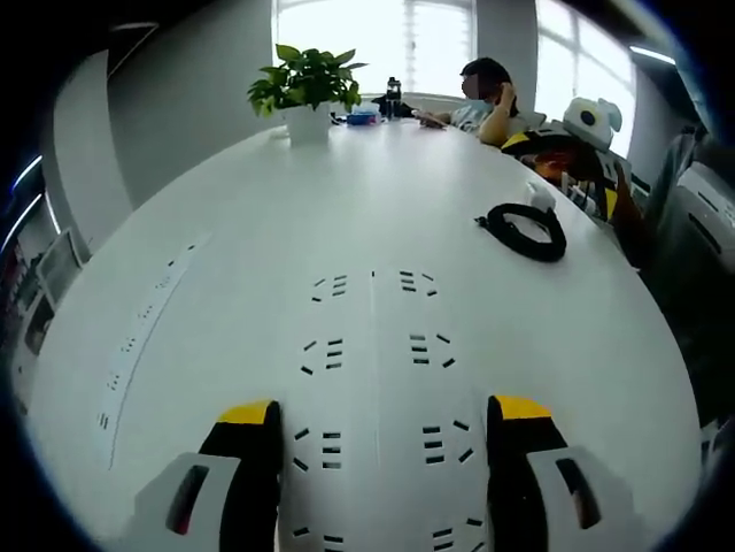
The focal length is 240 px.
lens-to-surface at column 558, row 208 distance (millimetres)	306
the surface at column 458, row 261 z distance from camera (millimetres)	202
the surface at column 254, row 186 distance from viewpoint (millimetres)	358
closer to camera (the surface at column 518, row 110 vs the surface at column 230, row 472)	surface at column 230, row 472
